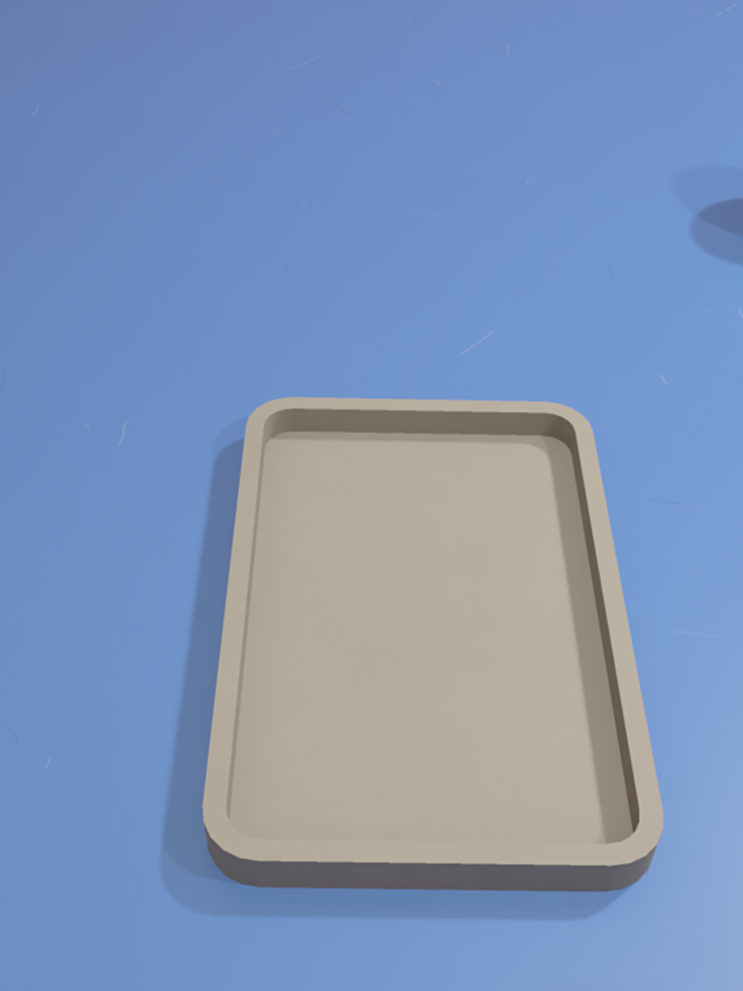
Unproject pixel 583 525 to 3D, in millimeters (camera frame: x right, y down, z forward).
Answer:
(74, 10, 435)

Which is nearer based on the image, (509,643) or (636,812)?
(636,812)

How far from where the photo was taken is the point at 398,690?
1.260 ft

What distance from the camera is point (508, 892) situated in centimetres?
34.0

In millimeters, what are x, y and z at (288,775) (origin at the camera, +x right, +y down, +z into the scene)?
(-24, 81, 362)

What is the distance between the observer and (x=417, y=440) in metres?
0.47

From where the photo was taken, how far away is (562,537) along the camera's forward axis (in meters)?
0.43

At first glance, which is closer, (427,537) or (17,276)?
(427,537)

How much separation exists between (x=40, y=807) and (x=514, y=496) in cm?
19.2

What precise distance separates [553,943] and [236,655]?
123mm

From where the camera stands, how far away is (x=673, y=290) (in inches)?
21.40

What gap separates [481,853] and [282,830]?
0.185ft

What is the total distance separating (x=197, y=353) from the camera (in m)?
0.51

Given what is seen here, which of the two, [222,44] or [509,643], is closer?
[509,643]

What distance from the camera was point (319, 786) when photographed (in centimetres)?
35.9

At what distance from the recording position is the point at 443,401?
1.526 ft

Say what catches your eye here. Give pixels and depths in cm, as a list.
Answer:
- tray [427, 656]: 39.4 cm

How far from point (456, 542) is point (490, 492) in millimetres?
28
